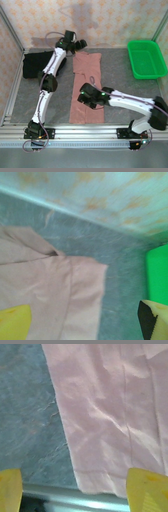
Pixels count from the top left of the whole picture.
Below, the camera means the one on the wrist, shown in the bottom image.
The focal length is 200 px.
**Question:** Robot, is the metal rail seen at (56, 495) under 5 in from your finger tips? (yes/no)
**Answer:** no

